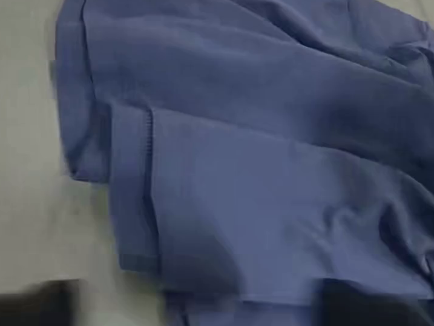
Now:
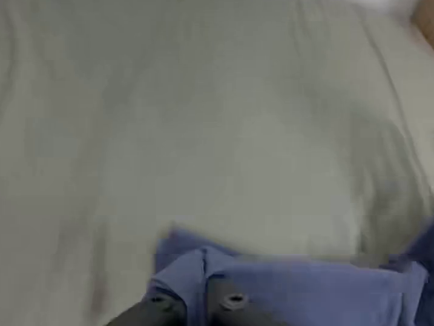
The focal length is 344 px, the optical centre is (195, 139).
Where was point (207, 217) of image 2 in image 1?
out of view
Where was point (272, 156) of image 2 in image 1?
out of view
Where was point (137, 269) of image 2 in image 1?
[39, 7]
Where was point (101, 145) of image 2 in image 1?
out of view
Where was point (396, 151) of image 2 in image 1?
out of view
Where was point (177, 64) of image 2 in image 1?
out of view
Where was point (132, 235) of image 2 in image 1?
out of view
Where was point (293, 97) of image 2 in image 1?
out of view
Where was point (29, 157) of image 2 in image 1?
out of view
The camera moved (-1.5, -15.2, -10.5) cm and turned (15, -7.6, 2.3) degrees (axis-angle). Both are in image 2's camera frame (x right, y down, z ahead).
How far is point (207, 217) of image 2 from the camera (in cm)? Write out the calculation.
In image 1: out of view, so can't triangulate
Depth ≈ 37.5 cm
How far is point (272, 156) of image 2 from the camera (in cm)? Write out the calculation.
In image 1: out of view, so can't triangulate
Depth ≈ 45.5 cm
